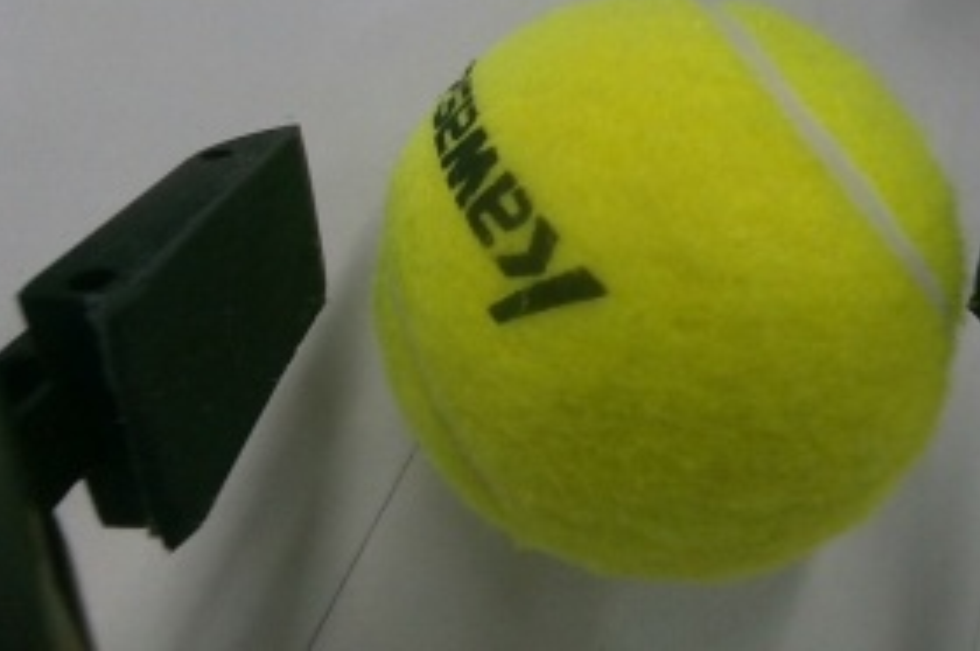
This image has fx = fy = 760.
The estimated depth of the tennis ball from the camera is 0.06 m.
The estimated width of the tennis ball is 0.05 m.
